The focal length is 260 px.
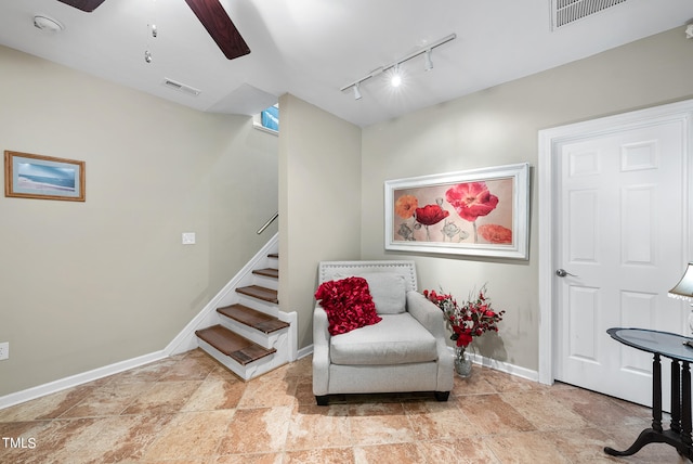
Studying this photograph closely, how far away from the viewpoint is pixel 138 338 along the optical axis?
7.92ft

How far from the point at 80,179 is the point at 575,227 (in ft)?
12.8

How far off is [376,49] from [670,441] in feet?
9.10

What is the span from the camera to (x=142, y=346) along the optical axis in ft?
8.00

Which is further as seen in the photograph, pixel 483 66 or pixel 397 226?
pixel 397 226

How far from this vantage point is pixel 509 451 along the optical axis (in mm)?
1464

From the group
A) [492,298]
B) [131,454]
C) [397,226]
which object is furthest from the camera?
[397,226]

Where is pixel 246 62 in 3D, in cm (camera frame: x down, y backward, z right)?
(-128, -198, -76)

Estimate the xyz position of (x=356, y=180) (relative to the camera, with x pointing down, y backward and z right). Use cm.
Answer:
(-62, -316, 12)

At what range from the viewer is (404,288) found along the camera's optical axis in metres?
2.48

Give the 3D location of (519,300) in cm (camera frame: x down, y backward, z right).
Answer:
(58, -221, 145)

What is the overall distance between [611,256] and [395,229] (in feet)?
5.67

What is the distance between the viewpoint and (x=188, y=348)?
8.85ft

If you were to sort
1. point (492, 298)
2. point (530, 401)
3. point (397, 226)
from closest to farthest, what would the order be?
point (530, 401) < point (492, 298) < point (397, 226)

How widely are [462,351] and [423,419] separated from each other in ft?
2.37

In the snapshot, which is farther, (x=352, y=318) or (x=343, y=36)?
(x=352, y=318)

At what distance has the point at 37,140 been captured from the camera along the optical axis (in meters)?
1.94

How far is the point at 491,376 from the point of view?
7.21 ft

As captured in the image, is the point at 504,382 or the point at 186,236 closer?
the point at 504,382

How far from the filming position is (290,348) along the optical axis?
8.10 ft

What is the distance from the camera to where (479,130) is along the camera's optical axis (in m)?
2.37

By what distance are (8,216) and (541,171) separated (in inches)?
155

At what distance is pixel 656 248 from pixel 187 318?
390 cm
